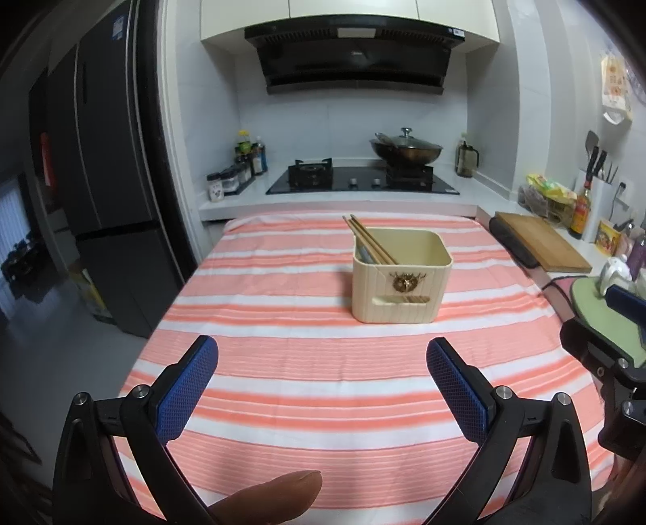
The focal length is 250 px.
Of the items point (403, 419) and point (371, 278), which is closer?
point (403, 419)

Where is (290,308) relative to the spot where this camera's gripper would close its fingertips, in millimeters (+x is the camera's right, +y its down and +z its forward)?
(-57, 43, 334)

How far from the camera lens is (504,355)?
1.053 feet

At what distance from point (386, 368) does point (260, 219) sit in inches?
24.24

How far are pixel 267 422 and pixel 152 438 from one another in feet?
0.932

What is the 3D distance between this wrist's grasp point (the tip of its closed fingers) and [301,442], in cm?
22.4

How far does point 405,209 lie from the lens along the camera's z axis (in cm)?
77.5

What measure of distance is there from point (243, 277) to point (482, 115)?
1282 mm

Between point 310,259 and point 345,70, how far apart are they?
3.076 feet

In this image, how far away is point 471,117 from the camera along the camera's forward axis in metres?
0.969

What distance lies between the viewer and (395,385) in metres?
0.317

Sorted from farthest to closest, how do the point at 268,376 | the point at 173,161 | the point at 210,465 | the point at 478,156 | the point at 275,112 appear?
the point at 275,112 → the point at 478,156 → the point at 173,161 → the point at 268,376 → the point at 210,465

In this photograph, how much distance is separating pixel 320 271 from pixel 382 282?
0.212 metres

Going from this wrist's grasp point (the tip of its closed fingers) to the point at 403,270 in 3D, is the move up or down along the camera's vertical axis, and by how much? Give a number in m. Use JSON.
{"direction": "up", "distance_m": 0.030}

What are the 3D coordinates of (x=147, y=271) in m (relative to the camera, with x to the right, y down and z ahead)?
(-0.800, 0.022, 0.950)

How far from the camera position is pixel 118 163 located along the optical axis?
676 mm

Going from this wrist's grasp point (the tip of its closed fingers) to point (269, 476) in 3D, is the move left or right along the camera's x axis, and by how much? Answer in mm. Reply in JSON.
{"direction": "left", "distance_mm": 61}

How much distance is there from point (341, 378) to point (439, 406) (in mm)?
150

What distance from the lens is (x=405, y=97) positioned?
3.345 feet

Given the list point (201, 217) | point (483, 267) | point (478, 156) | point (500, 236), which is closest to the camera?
point (483, 267)

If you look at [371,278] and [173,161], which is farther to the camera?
[173,161]

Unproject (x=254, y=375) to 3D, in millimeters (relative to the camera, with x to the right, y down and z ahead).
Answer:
(-101, 165, 346)

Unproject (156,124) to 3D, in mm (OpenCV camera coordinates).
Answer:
(-538, -468, 588)

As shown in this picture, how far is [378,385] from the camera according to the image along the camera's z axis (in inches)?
12.65

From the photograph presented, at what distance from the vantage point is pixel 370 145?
1.192 metres

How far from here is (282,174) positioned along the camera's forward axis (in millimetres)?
1151

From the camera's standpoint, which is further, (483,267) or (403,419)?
(483,267)
